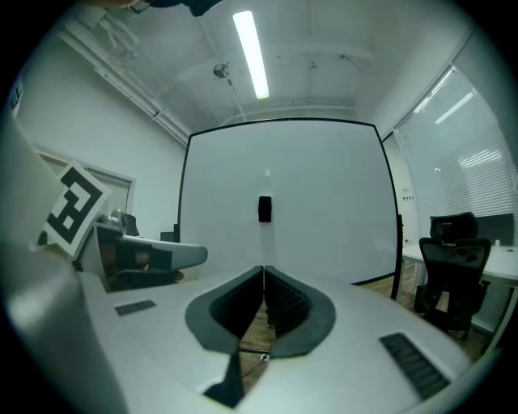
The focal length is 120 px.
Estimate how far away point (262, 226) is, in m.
0.517
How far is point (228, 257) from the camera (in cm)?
51.6
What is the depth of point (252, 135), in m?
0.589
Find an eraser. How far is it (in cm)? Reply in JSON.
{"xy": [265, 209], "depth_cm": 49.7}
